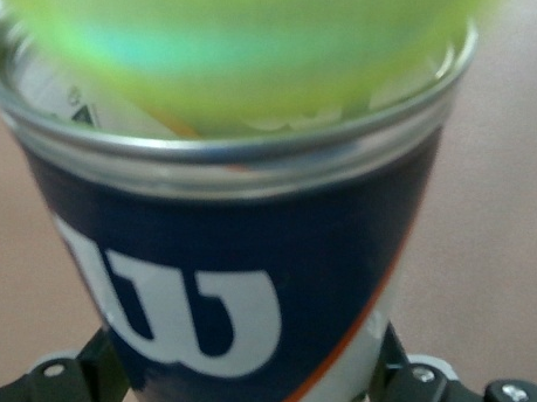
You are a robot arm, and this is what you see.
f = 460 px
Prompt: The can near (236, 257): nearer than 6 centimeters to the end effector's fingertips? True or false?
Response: False.

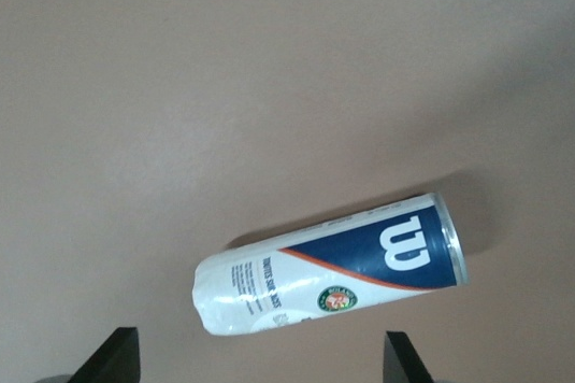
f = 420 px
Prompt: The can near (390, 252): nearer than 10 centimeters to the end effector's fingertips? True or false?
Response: False.

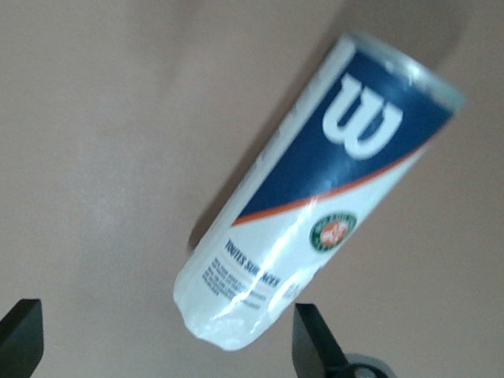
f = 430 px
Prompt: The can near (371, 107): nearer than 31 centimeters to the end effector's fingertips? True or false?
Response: True.

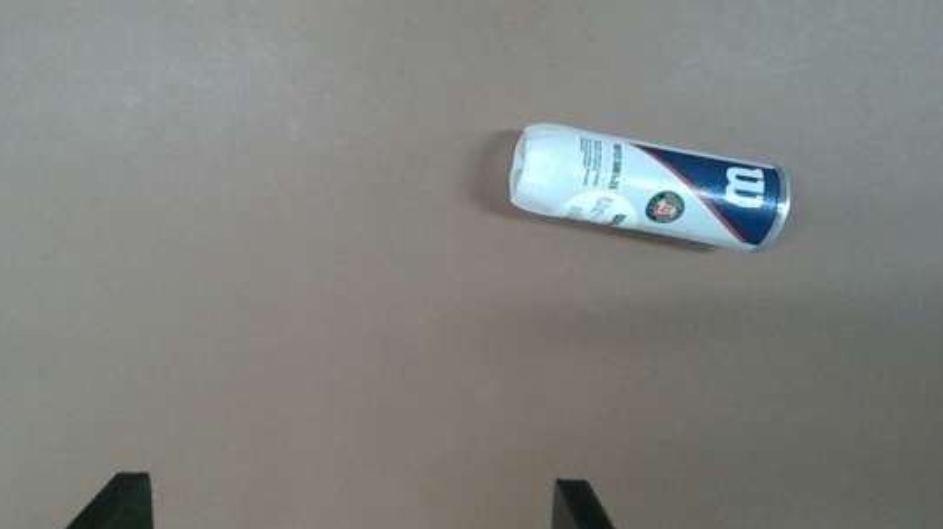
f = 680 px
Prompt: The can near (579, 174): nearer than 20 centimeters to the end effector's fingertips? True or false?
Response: False.

